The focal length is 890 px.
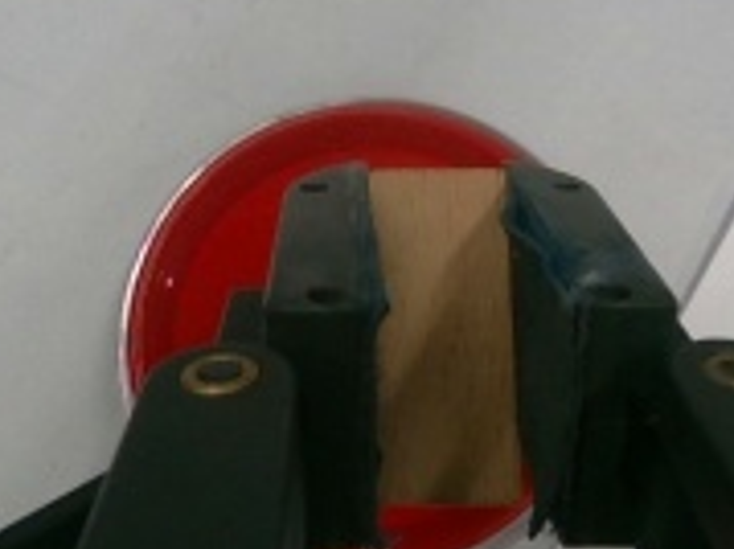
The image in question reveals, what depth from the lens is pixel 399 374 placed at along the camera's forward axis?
3.77 inches

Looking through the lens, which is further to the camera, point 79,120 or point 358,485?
point 79,120

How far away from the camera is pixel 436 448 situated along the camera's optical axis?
97 millimetres

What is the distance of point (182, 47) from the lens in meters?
0.173

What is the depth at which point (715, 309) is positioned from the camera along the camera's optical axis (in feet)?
0.496

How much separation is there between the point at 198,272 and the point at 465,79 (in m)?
0.062

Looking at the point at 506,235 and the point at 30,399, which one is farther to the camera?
the point at 30,399

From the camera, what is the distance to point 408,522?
0.133 metres

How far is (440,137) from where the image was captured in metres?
0.149

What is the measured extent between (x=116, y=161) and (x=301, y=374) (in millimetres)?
103

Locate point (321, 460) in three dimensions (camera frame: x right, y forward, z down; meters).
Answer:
(-0.004, 0.081, 0.017)

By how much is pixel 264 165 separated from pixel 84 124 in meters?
0.043

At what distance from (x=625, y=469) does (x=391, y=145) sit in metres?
0.081

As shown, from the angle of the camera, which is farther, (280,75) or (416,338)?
(280,75)

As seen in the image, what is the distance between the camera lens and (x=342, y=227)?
0.090m

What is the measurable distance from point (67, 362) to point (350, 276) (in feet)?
0.305

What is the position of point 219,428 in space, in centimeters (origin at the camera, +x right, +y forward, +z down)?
(-1.1, 6.8, 1.2)

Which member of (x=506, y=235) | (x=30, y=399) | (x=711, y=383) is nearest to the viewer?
(x=711, y=383)

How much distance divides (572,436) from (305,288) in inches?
1.10

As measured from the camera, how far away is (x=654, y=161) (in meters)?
0.160

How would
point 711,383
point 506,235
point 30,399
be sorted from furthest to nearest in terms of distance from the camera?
point 30,399, point 506,235, point 711,383

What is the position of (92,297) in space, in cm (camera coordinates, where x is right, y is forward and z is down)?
(-4.9, 16.1, 0.4)

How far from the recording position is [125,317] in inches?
5.66
